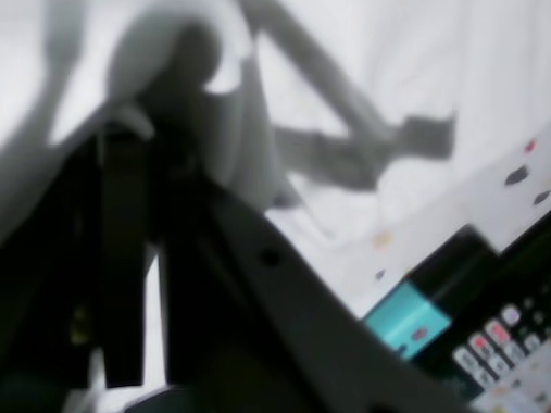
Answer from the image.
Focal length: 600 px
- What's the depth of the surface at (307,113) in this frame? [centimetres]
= 18.5
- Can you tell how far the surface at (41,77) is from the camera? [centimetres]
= 11.3
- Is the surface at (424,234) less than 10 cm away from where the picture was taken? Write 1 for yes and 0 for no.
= 0
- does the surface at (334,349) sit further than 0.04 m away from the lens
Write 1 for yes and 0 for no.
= 1
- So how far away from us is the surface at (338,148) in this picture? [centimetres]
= 19.7
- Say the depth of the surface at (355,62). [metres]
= 0.181
